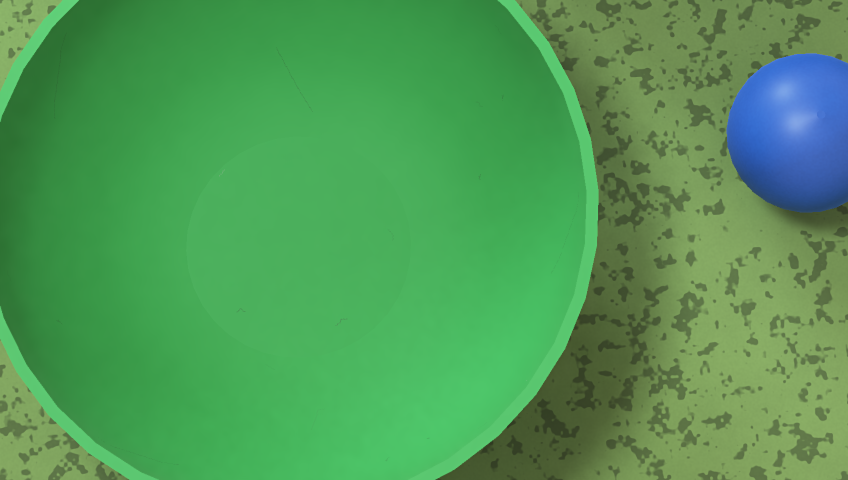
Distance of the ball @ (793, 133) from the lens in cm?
58.4 centimetres
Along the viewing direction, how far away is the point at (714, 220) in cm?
62.1 centimetres
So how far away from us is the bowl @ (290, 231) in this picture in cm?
61.6 centimetres
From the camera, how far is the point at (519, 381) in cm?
56.6 centimetres
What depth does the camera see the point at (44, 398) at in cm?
54.9 centimetres
